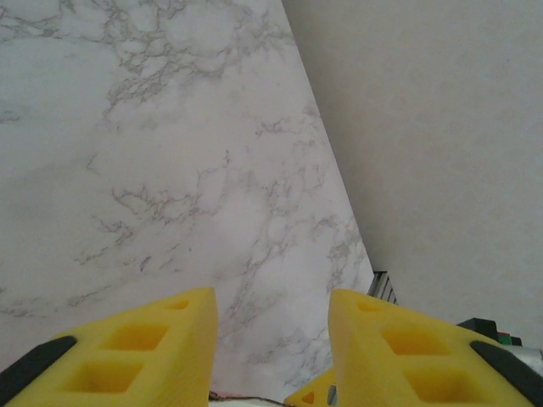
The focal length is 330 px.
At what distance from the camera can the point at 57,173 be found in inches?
9.05

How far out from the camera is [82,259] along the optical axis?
0.234 meters

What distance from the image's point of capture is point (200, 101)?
35.2 cm

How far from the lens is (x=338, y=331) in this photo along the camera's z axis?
0.084 meters

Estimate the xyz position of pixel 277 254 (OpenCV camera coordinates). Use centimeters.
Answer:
(0.9, 6.7, 42.1)

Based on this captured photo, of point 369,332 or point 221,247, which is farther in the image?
point 221,247

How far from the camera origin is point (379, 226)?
2.279 feet

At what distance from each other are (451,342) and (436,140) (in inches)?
22.90

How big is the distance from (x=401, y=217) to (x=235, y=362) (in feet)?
1.517

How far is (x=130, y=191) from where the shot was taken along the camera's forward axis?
0.272 metres

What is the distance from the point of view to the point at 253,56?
1.459 ft

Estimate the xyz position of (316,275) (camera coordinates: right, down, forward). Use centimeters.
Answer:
(6.7, 10.9, 48.9)

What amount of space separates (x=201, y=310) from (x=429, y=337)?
0.050m

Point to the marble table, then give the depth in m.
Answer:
(170, 170), 0.307 m

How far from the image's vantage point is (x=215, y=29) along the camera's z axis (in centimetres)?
39.1

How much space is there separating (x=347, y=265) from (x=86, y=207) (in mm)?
445

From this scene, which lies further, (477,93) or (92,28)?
(477,93)

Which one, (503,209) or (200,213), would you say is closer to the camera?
(200,213)

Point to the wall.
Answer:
(441, 127)
